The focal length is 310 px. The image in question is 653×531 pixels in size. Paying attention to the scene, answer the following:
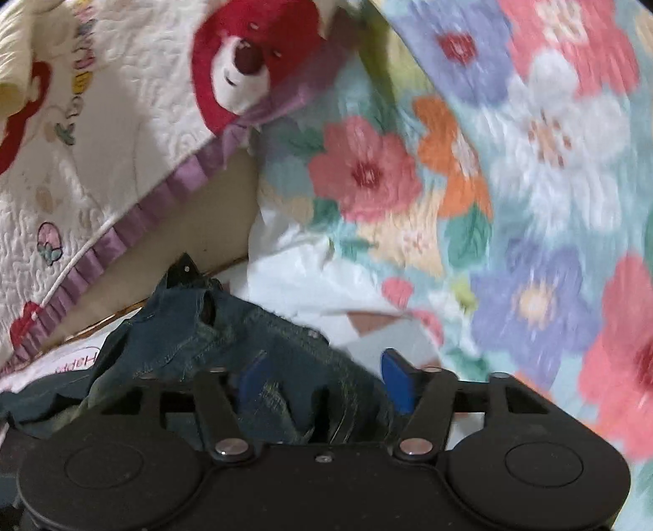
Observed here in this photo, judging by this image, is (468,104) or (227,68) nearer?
(468,104)

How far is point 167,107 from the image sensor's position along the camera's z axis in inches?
13.37

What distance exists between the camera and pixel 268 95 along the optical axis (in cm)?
33.7

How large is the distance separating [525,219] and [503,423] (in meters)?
0.265

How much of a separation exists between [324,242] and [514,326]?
286mm

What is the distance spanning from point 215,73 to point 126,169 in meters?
0.180

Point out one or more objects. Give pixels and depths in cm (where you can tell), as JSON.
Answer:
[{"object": "purple frill", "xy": [147, 211], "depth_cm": 39.2}, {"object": "floral quilt", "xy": [515, 184], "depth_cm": 25.4}, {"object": "jeans", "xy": [193, 330]}]

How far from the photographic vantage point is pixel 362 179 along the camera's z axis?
42.7cm

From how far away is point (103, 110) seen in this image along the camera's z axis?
314mm

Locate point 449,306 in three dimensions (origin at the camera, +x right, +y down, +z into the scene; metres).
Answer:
(0.124, 0.040, 0.299)

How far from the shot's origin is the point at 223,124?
34.8 cm

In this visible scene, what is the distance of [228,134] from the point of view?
0.355 metres

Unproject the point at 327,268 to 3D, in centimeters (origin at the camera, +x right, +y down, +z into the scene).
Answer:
(0.2, 0.3, 42.0)

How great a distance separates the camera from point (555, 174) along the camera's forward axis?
8.75 inches

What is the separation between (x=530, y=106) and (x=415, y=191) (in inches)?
8.80

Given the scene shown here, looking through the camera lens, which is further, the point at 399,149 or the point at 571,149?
the point at 399,149

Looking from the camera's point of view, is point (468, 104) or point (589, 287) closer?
point (589, 287)

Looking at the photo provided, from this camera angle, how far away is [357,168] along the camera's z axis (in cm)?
41.9
